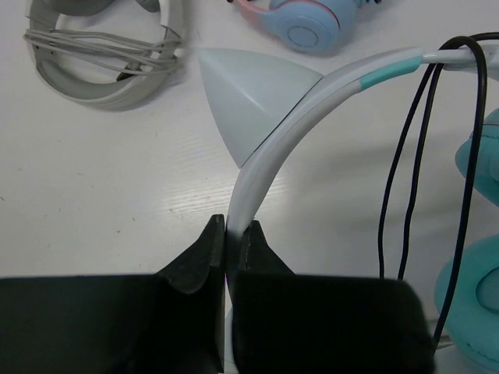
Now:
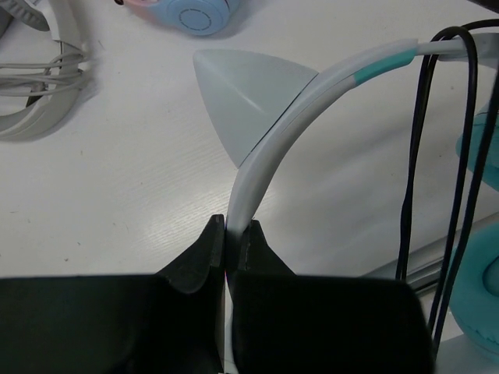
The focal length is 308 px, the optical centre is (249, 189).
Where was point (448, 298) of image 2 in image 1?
moved
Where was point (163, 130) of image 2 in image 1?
hidden
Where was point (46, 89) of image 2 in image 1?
[141, 69]
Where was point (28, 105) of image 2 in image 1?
[119, 80]
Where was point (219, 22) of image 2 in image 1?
[324, 44]
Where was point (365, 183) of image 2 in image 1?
[427, 236]
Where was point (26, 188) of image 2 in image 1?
[97, 155]
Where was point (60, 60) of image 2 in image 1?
[162, 45]
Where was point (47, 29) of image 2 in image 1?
[155, 11]
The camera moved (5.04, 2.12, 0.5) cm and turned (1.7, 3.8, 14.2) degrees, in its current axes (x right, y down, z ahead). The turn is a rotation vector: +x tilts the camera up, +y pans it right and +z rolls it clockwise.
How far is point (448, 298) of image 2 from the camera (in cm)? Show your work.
Match in image 1: it moved, so can't triangulate
Depth by eye ~ 16.4 cm
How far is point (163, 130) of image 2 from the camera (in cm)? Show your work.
Match in image 1: hidden, so can't triangulate
Depth by eye ~ 35.8 cm
